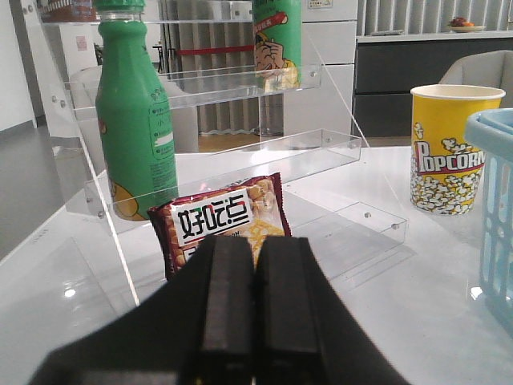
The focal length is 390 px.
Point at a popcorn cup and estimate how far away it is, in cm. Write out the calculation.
Position in the image: (446, 164)
Endpoints: (457, 213), (458, 85)
Apparent size = sqrt((458 - 457)**2 + (213 - 85)**2) = 128 px
True size ~ 19.4 cm
Distance = focal length * true size / apparent size = 390 * 19.4 / 128 = 59.1 cm
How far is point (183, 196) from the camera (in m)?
0.363
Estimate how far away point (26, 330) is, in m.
0.389
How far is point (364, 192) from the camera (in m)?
0.684
